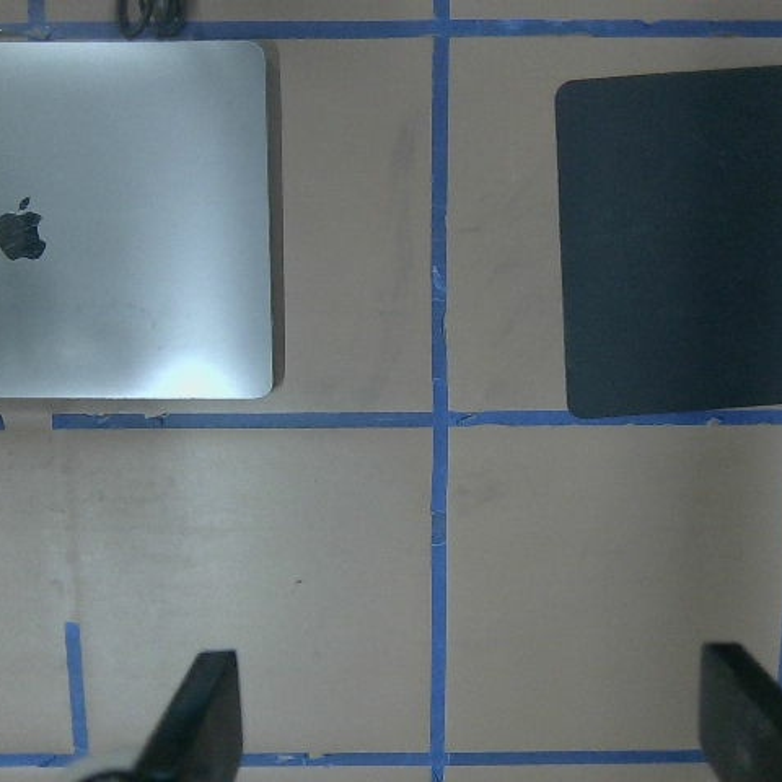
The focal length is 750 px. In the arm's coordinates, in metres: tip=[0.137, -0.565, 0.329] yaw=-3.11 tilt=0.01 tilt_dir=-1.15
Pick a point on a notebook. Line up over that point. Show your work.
Notebook: pixel (77, 186)
Going straight down, the gripper lands at: (431, 437)
Gap right in the picture ≈ -0.213 m
Gap up in the picture ≈ 0.162 m
Picture right, in the arm's axes = (cos(yaw), sin(yaw)) = (cos(-3.11), sin(-3.11)) = (-1.000, -0.032)
Picture up, in the arm's axes = (-sin(yaw), cos(yaw)) = (0.032, -1.000)
Move = gap right × picture right + gap up × picture up = -0.213 × (-1.000, -0.032) + 0.162 × (0.032, -1.000) = (0.218, -0.155) m
Goal = tip + move = (0.137, -0.565) + (0.218, -0.155) = (0.355, -0.720) m
Length of the move = √(0.218² + (-0.155)²) = 0.267 m
Already lined up (within 0.02 m)? 0.267 ≥ 0.02, so no
